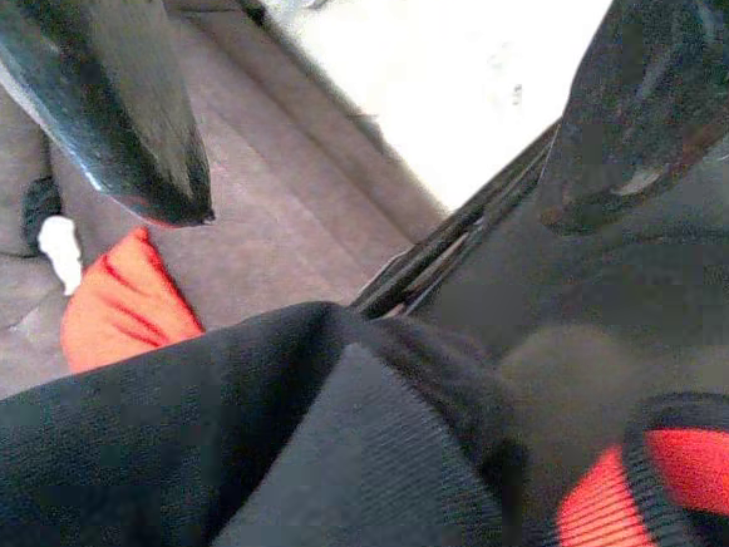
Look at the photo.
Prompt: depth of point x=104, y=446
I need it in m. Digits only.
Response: 0.070

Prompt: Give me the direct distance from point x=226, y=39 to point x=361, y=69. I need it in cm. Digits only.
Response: 23.6

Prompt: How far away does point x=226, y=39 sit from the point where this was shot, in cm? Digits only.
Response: 82.2

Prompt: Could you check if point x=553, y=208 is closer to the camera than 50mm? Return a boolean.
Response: False

